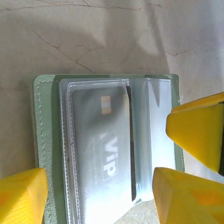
<question>Would the grey-white card at pixel <101, 148> remain out ahead of the end effector after it moves 6 cm forward? Write 1 for yes and 0 for no.</question>
<answer>0</answer>
<question>how much to nudge the hand left or right for the card holder at pixel <42, 132></question>
<answer>left by 2.9 cm</answer>
<question>How far forward must the end effector still travel before its fingertips draw even with the card holder at pixel <42, 132>?</question>
<answer>1.6 cm</answer>
